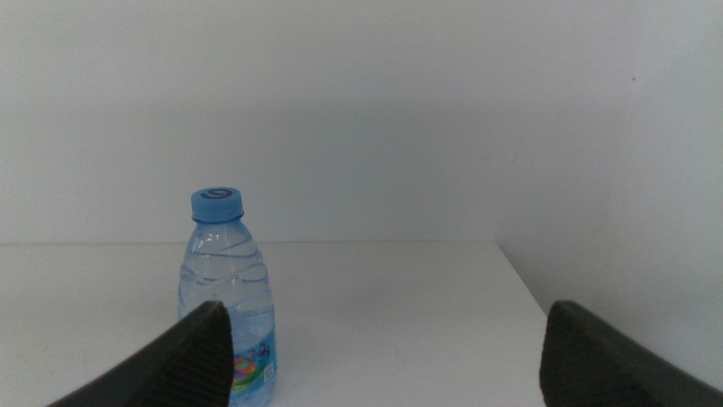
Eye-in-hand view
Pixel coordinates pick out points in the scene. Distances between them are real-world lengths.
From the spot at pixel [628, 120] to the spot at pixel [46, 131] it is 674 millimetres.
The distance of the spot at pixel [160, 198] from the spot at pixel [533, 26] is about 475 millimetres.
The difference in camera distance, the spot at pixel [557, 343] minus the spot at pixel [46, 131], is -475 millimetres.
